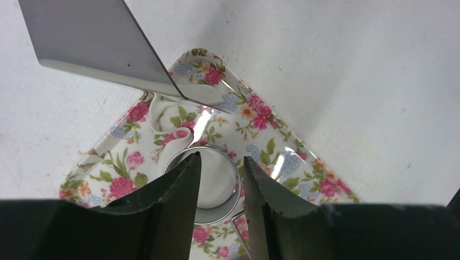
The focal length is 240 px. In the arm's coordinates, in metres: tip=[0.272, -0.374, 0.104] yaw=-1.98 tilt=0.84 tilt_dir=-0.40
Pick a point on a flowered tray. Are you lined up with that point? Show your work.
Flowered tray: pixel (117, 167)
Where the gripper would land if lowered straight down: (225, 145)
Gap right in the picture ~ -0.112 m
Gap up in the picture ~ -0.024 m
Picture right, in the arm's axes = (cos(yaw), sin(yaw)) = (cos(-1.98), sin(-1.98)) = (-0.398, -0.917)
Picture up, in the arm's axes = (-sin(yaw), cos(yaw)) = (0.917, -0.398)
Move = gap right * picture right + gap up * picture up = -0.112 * (-0.398, -0.917) + (-0.024) * (0.917, -0.398) = (0.023, 0.112) m
Target = tip + move = (0.272, -0.374) + (0.023, 0.112) = (0.295, -0.262) m
Distance to move = sqrt(0.023**2 + 0.112**2) = 0.114 m
Lined up (within 0.02 m)? 0.114 >= 0.02, so no
